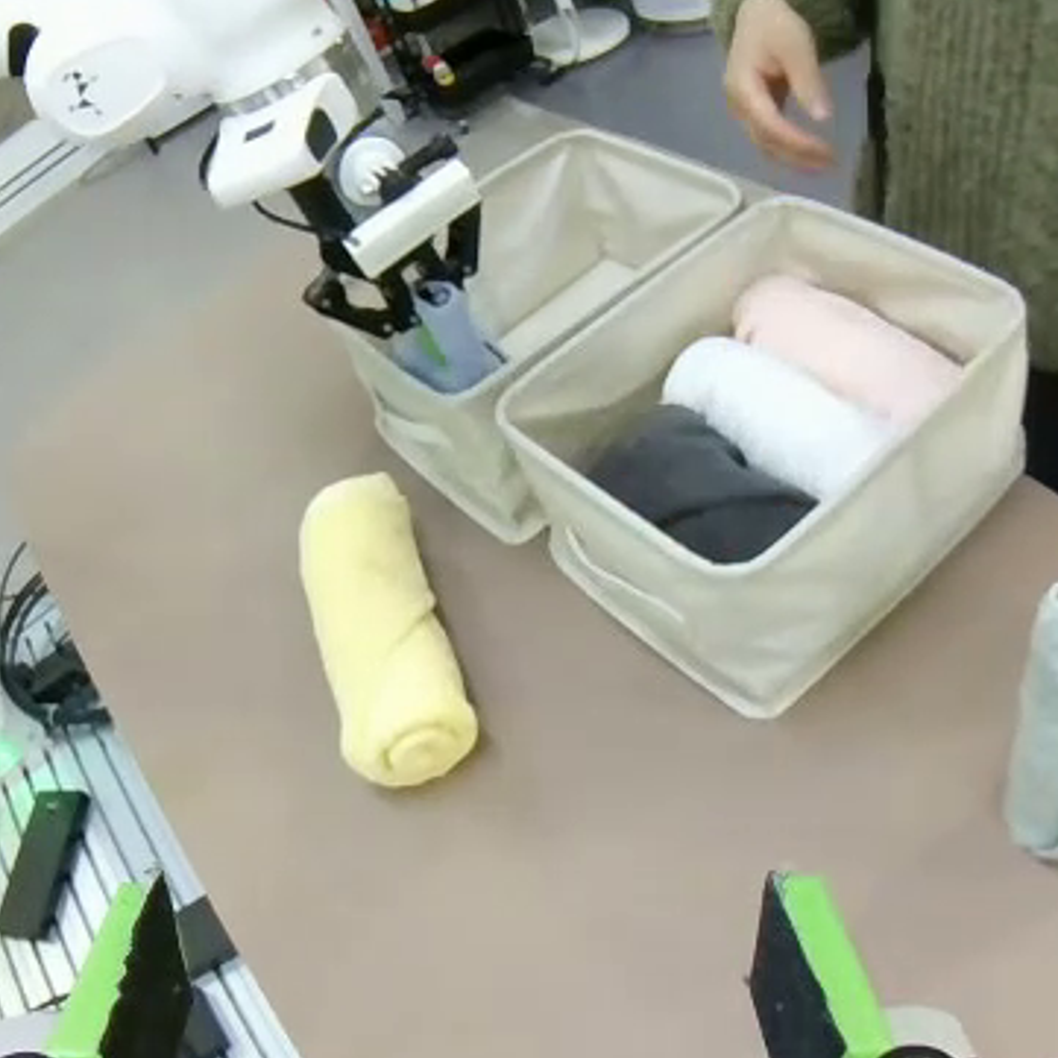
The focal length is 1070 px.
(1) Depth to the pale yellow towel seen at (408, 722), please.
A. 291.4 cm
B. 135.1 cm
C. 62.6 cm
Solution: C
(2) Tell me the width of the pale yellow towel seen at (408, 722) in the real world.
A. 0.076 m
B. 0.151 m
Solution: A
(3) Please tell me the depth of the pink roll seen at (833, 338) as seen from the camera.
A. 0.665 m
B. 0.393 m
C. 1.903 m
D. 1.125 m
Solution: A
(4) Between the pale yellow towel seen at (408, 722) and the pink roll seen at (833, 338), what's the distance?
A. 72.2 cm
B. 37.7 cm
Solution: B
